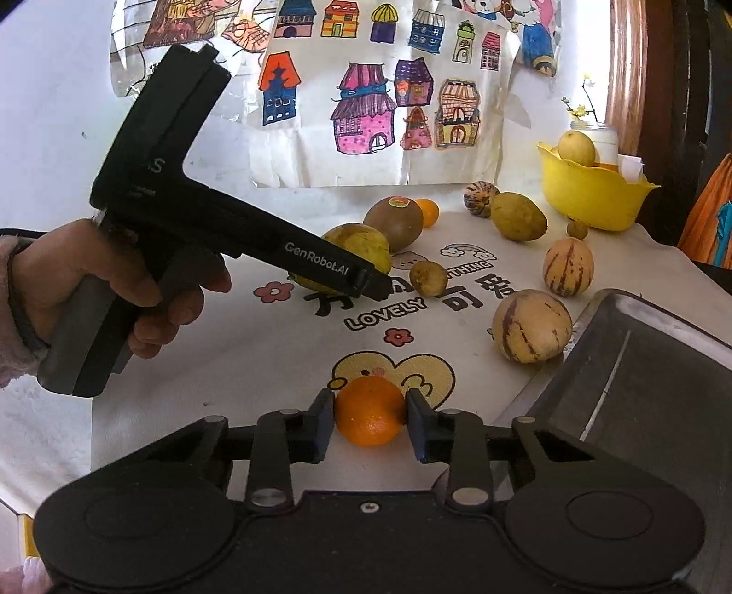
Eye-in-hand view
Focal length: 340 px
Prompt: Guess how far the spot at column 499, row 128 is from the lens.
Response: The camera is 455 mm from the spot at column 499, row 128.

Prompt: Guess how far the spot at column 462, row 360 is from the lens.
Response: The camera is 207 mm from the spot at column 462, row 360.

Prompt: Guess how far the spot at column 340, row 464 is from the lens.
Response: The camera is 145 mm from the spot at column 340, row 464.

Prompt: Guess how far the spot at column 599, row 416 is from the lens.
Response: The camera is 162 mm from the spot at column 599, row 416.

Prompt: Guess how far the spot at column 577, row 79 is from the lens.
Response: The camera is 447 mm from the spot at column 577, row 79.

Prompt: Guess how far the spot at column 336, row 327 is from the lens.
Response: The camera is 231 mm from the spot at column 336, row 327.

